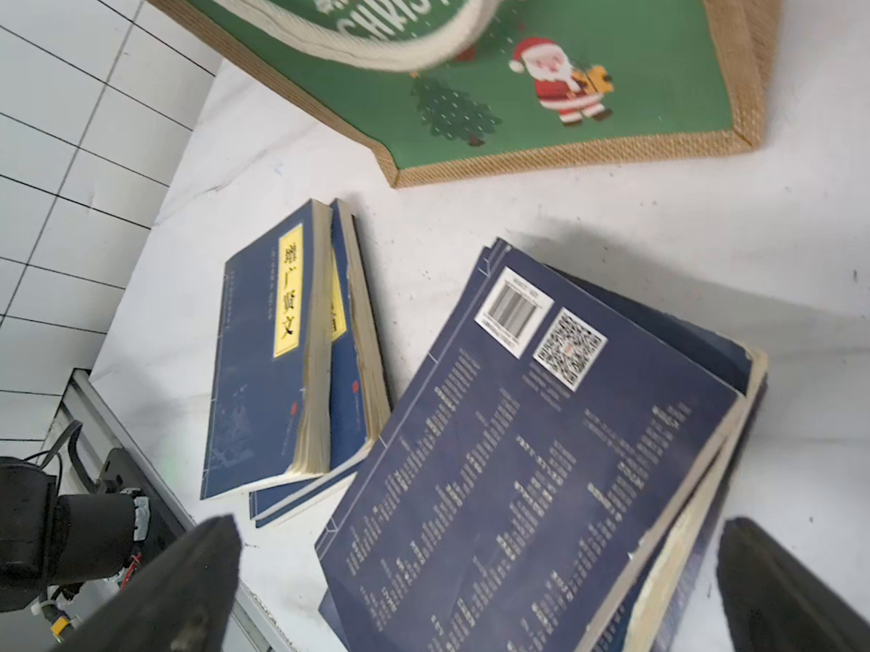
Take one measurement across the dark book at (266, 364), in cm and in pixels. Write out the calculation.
Actual size ≈ 18.4 cm
Endpoints: (265, 486), (268, 232)
Size in pixels = √((268 - 265)² + (486 - 232)²) = 254 px
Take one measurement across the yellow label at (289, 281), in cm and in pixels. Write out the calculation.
Actual size ≈ 9.0 cm
Endpoints: (287, 351), (292, 229)
Size in pixels = √((292 - 287)² + (351 - 229)²) = 122 px
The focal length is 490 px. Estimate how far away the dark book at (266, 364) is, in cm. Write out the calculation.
Depth = focal length · actual size / size in pixels = 490 · 18.4 / 254 = 35.5 cm
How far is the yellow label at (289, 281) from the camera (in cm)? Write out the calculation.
Depth = focal length · actual size / size in pixels = 490 · 9.0 / 122 = 36.1 cm
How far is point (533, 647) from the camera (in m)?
0.179
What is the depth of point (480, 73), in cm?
25.9
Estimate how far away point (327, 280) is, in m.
0.357
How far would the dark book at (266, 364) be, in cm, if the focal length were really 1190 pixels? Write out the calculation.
Depth = focal length · actual size / size in pixels = 1190 · 18.4 / 254 = 86.2 cm
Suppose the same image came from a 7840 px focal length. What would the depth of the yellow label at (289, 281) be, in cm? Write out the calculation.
Depth = focal length · actual size / size in pixels = 7840 · 9.0 / 122 = 578.4 cm
